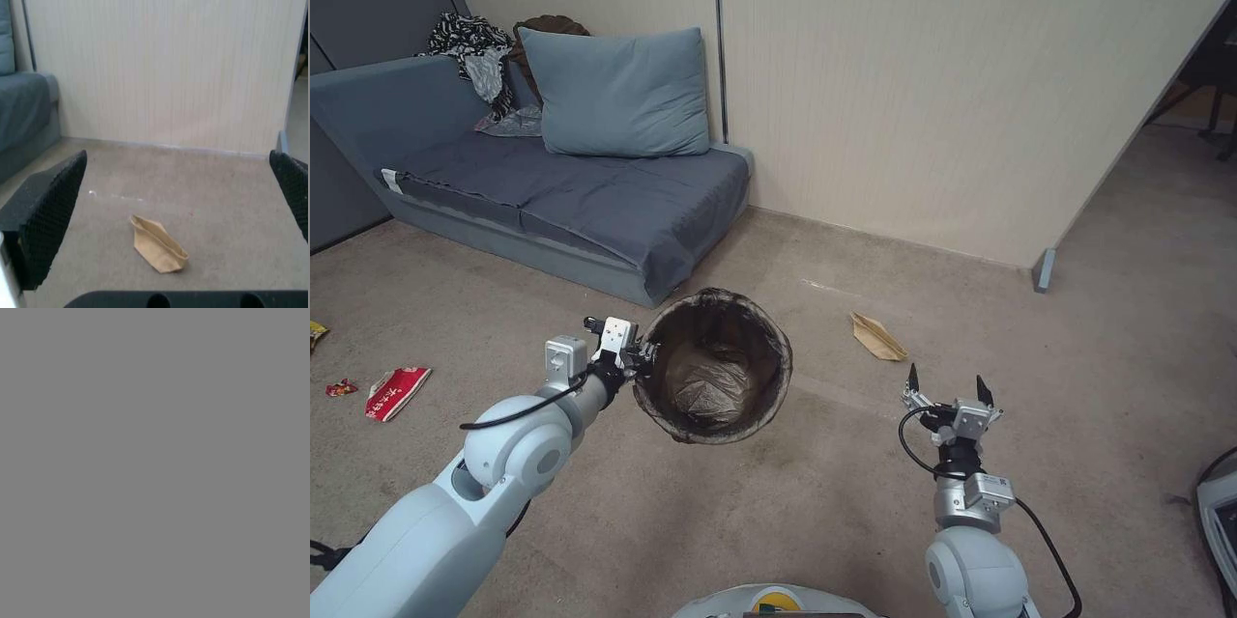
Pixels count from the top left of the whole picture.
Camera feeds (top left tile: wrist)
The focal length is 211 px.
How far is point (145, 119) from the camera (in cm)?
113.9
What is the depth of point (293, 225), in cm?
67.3
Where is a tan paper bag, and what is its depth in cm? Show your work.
Position in the image: (158, 245)
Endpoints: (131, 217), (178, 270)
Apparent size = √((178 − 131)² + (270 − 217)²) = 71 px
Physical size ≈ 21.0 cm
Depth = focal length × physical size / apparent size = 211 × 21.0 / 71 = 62.4 cm
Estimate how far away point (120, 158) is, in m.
1.05
